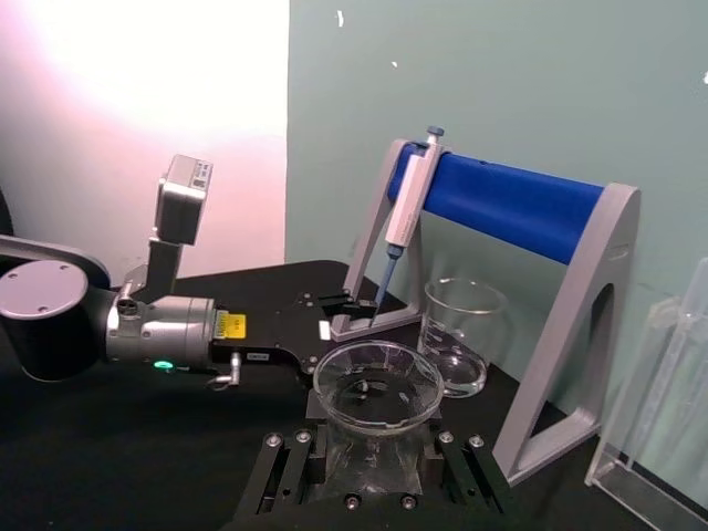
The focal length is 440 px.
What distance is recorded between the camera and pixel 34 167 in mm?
834

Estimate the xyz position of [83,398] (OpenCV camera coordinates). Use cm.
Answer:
(-28.1, 14.0, 45.3)

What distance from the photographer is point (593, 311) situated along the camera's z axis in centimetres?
40.1

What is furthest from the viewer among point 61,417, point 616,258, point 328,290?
point 328,290

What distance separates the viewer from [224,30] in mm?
875

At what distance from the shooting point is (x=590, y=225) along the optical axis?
34.4 cm

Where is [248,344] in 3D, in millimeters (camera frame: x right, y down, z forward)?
(-82, 63, 348)

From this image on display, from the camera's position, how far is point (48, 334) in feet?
0.997

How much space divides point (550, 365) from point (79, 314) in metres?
0.369

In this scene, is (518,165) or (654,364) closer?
(654,364)

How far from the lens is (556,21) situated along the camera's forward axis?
446mm

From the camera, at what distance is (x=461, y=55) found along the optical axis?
558mm

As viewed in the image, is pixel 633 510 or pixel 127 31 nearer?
pixel 633 510

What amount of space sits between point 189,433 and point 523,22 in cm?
55.8

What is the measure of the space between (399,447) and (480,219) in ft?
1.080

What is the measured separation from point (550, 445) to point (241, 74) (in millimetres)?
879

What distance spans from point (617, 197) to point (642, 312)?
0.152 metres

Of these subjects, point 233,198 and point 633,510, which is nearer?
point 633,510

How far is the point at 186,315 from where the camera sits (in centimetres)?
33.7

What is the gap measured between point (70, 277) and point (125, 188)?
67.3 cm

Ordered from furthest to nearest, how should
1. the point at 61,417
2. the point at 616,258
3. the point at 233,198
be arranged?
the point at 233,198 → the point at 61,417 → the point at 616,258

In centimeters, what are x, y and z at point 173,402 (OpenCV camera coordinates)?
(-18.9, 14.5, 45.9)

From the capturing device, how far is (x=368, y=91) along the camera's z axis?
73.6 cm
